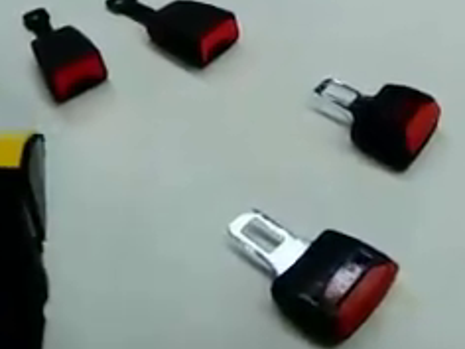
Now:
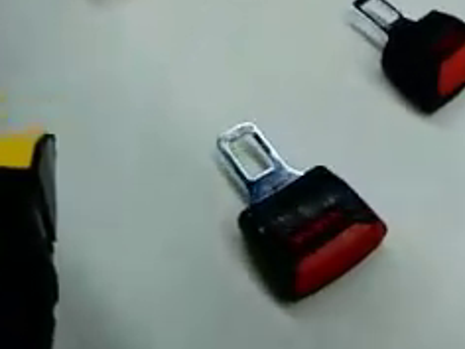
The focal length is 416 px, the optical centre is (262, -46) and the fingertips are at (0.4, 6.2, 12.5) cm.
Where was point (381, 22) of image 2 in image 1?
[342, 103]
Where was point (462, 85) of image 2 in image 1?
[423, 143]
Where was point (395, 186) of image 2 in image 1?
[391, 234]
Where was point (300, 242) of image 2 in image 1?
[332, 292]
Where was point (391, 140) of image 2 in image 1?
[374, 200]
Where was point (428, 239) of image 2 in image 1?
[432, 271]
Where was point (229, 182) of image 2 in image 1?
[250, 263]
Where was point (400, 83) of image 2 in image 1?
[371, 151]
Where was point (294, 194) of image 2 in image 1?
[314, 256]
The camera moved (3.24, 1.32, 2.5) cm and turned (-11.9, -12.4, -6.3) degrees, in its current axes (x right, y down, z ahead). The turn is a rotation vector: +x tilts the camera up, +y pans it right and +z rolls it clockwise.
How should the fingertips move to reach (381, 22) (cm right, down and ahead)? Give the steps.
Match in image 1: (342, 103)
Lens distortion: large, but it mostly cancels out here
Corrected for the turn = (342, 103) rotated by (11.9, 12.4, 6.3) degrees = (421, 30)
Parallax in x = 421 - 381 = 40 px
Pixels from centre = 421 - 262 = 159 px
Depth = (focal length * move right - pixels from centre * move ahead) / parallax = (416 * 3.24 - 159 * 2.5) / 40 = (1347.84 - 397.5) / 40 = 950.34 / 40 = 23.8 cm
Right of the camera ~ 7.0 cm
Down from the camera ~ 4.0 cm
Offset = (right, down, depth) - fingertips = (7.0, 4.0, 23.8) - (0.4, 6.2, 12.5) = (6.6, -2.2, 11.3) cm
Is that point where the fingertips would close? no
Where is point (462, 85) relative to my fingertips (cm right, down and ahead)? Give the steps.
Match in image 1: (423, 143)
Lens distortion: large, but it mostly cancels out here
Corrected for the turn = (423, 143) rotated by (11.9, 12.4, 6.3) degrees = (501, 82)
Parallax in x = 501 - 462 = 39 px
Pixels from centre = 501 - 262 = 239 px
Depth = (focal length * move right - pixels from centre * move ahead) / parallax = (416 * 3.24 - 239 * 2.5) / 39 = (1347.84 - 597.5) / 39 = 750.34 / 39 = 19.2 cm
Right of the camera ~ 10.4 cm
Down from the camera ~ 6.9 cm
Offset = (right, down, depth) - fingertips = (10.4, 6.9, 19.2) - (0.4, 6.2, 12.5) = (10.0, 0.7, 6.7) cm
Is that point where the fingertips would close? no
